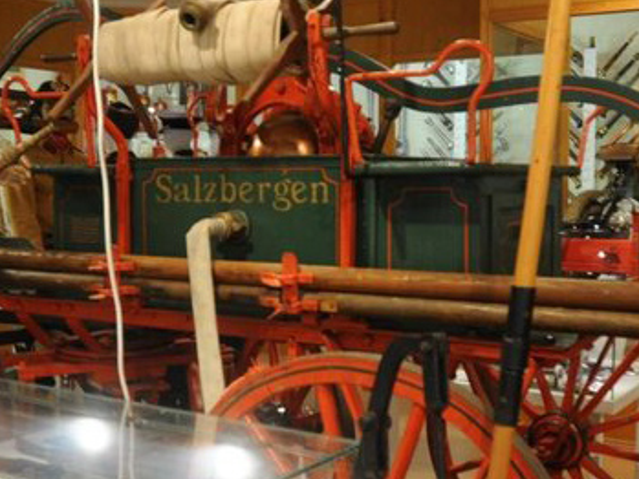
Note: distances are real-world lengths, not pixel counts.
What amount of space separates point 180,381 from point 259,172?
1.85 meters

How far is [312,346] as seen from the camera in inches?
134

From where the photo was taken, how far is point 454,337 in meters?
2.73

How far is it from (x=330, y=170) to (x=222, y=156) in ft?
1.36

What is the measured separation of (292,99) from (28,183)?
3.96 ft

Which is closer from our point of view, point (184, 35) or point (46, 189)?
point (184, 35)

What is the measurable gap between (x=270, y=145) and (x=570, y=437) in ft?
3.88

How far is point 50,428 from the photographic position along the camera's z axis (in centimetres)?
236

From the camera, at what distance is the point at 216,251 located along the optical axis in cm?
304

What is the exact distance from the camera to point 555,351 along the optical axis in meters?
2.81

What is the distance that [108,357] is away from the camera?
3.90 m

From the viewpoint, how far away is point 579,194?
4.37 meters

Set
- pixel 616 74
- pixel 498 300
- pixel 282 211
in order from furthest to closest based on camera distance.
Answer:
1. pixel 616 74
2. pixel 282 211
3. pixel 498 300

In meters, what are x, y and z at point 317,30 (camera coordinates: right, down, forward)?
(0.00, -0.52, 2.80)

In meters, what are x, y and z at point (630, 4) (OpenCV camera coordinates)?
(1.63, -1.22, 5.82)

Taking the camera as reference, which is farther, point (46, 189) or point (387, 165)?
point (46, 189)

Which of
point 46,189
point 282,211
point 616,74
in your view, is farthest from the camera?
point 616,74

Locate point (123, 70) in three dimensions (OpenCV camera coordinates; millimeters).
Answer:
(-553, -472, 3122)

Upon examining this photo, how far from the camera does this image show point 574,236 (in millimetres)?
3420

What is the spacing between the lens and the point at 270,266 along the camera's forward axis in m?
2.83

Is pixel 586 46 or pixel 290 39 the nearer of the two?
pixel 290 39

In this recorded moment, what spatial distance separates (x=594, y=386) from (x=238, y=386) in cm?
184

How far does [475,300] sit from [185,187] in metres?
1.06
